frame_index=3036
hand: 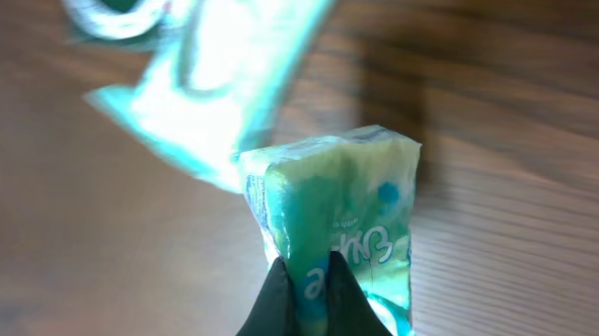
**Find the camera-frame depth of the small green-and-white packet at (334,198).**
8.6 centimetres.

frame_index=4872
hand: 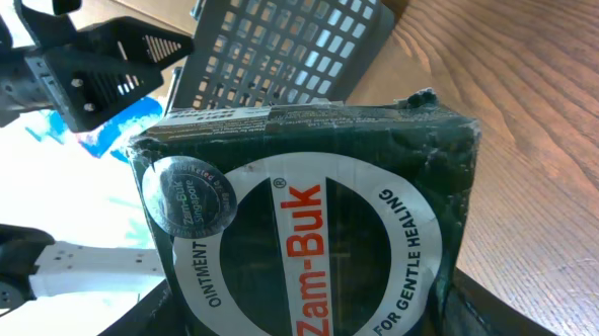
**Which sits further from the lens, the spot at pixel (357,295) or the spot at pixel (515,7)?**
The spot at pixel (515,7).

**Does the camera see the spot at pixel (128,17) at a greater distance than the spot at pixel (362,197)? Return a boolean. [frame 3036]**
True

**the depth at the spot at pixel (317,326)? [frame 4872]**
7.0 centimetres.

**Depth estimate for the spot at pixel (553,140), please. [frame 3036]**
12.8 centimetres.

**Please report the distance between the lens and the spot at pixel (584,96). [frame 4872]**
22.8 centimetres.

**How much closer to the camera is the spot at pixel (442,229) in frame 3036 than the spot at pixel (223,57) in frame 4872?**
34.3 centimetres.

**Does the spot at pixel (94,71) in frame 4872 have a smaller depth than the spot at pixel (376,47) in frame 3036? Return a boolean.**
False

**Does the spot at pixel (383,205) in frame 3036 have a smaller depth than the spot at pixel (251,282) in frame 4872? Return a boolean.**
False

